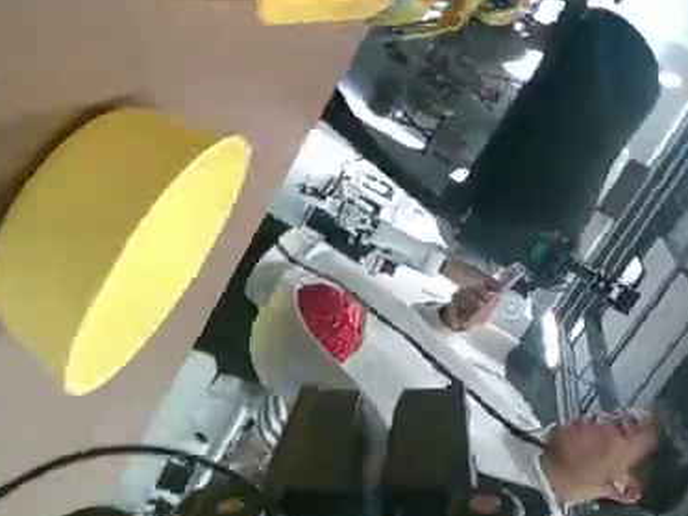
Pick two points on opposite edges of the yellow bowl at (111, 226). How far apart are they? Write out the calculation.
Real span ≈ 9.6 cm
Edges: (25, 347), (184, 128)
Apparent span = sqrt((184 - 25)^2 + (347 - 128)^2) = 271 px
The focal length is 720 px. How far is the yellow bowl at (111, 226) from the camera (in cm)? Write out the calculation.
Distance = focal length * real span / apparent span = 720 * 9.6 / 271 = 25.5 cm
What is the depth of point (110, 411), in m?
0.555
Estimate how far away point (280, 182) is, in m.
0.680
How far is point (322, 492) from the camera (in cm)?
10.8
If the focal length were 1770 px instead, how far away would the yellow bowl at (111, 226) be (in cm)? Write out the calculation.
Distance = focal length * real span / apparent span = 1770 * 9.6 / 271 = 62.7 cm
